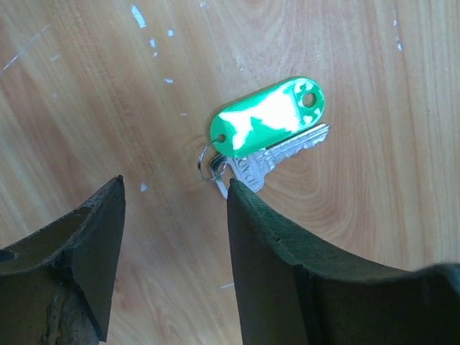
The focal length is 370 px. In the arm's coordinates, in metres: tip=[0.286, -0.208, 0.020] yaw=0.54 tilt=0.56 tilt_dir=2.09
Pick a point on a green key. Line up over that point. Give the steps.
Green key: at (277, 112)
Going straight down, the gripper lands at: (176, 174)
Error right in the image ≈ 0.041 m
Error up in the image ≈ 0.029 m
Image right, in the arm's axes = (cos(yaw), sin(yaw)) = (cos(0.54), sin(0.54)) = (0.858, 0.514)
Image up, in the arm's axes = (-sin(yaw), cos(yaw)) = (-0.514, 0.858)
Move = error right · image right + error up · image up = 0.041 · (0.858, 0.514) + 0.029 · (-0.514, 0.858) = (0.020, 0.046) m
New position = tip + move = (0.286, -0.208) + (0.020, 0.046) = (0.306, -0.162) m
Distance to move = √(0.020² + 0.046²) = 0.050 m
Lined up to begin with (within 0.02 m)? 0.050 ≥ 0.02, so no
